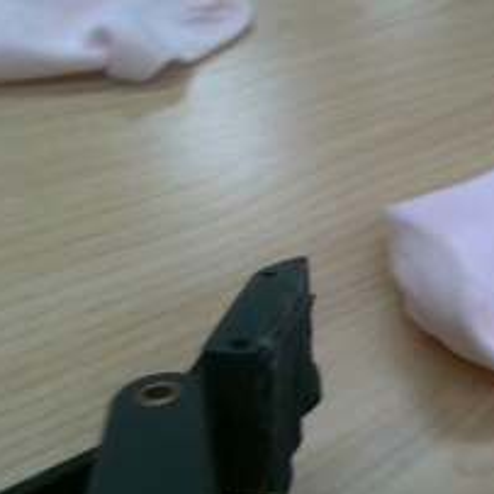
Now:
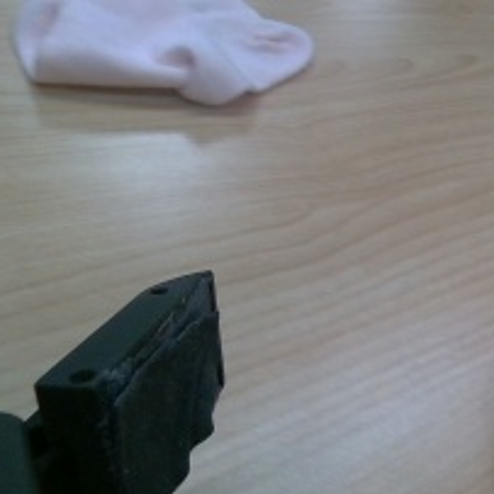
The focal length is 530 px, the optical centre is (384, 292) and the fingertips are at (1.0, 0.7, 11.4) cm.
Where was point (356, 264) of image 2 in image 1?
[270, 213]
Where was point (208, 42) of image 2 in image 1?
[130, 19]
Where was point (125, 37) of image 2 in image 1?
[51, 28]
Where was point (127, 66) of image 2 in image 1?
[51, 55]
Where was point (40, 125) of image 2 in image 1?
out of view
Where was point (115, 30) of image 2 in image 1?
[39, 22]
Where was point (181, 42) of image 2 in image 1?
[100, 23]
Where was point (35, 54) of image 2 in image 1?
out of view
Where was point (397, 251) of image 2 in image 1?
[318, 197]
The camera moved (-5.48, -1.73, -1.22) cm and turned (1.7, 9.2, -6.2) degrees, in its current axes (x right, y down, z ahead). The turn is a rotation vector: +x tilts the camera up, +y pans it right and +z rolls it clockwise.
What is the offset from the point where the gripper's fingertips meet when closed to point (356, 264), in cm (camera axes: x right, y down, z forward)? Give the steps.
Same point in image 1: (270, 213)
Lens distortion: small
Corrected for the turn = (270, 213) rotated by (-1.7, -9.2, 6.2) degrees = (187, 209)
Disparity in x = 187 − 356 = -169 px
Pixels from centre = 187 − 384 = -197 px
Depth = (focal length × move right − pixels from centre × move ahead) / disparity = (530 × (-5.48) − (-197) × (-1.22)) / (-169) = (-2904.4 − 240.34) / (-169) = -3144.74 / (-169) = 18.6 cm
Right of the camera = (x − centre x) × depth / focal length = (356 − 384) × 18.6 / 530 = -1.0 cm
Down from the camera = (y − centre y) × depth / focal length = (264 − 292) × 18.6 / 530 = -1.0 cm
Offset = (right, down, depth) − fingertips = (-1.0, -1.0, 18.6) − (1.0, 0.7, 11.4) = (-2.0, -1.7, 7.2) cm
Between the fingers? no
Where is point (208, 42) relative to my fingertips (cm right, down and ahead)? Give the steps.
Same point in image 1: (130, 19)
Lens distortion: small
Corrected for the turn = (130, 19) rotated by (-1.7, -9.2, 6.2) degrees = (55, -18)
Disparity in x = 55 − 208 = -153 px
Pixels from centre = 55 − 384 = -329 px
Depth = (focal length × move right − pixels from centre × move ahead) / disparity = (530 × (-5.48) − (-329) × (-1.22)) / (-153) = (-2904.4 − 401.38) / (-153) = -3305.78 / (-153) = 21.6 cm
Right of the camera ≈ -7.3 cm
Down from the camera ≈ -10.3 cm
Offset = (right, down, depth) − fingertips = (-7.3, -10.3, 21.6) − (1.0, 0.7, 11.4) = (-8.3, -11.0, 10.2) cm
Between the fingers? no
